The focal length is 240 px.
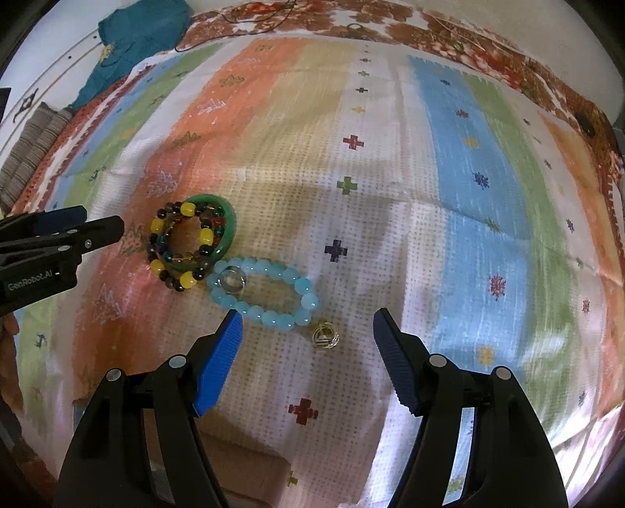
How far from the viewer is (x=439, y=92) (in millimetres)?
259

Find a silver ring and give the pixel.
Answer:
(230, 279)

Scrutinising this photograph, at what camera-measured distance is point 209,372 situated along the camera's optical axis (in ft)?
0.243

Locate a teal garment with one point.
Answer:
[135,43]

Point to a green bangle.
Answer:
[228,222]

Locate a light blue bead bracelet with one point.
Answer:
[281, 319]

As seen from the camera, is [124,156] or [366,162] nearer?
[366,162]

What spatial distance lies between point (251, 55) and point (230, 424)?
1.665 feet

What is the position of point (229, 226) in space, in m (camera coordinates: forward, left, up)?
(0.183, 0.066, 0.024)

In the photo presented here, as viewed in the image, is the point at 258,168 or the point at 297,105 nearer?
the point at 258,168

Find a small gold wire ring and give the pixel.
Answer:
[325, 336]

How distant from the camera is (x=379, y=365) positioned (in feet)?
0.461

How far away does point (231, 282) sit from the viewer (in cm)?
16.6

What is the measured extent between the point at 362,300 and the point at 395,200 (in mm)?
86

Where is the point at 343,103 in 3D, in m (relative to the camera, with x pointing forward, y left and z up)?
(0.236, -0.037, 0.175)

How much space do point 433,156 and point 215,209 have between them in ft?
0.697

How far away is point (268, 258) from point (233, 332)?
0.256ft

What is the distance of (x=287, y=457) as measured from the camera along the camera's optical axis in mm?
121

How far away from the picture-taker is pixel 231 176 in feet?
0.664

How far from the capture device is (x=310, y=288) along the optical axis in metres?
0.162

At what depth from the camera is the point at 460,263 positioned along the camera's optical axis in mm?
163

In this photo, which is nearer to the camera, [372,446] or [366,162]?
[372,446]
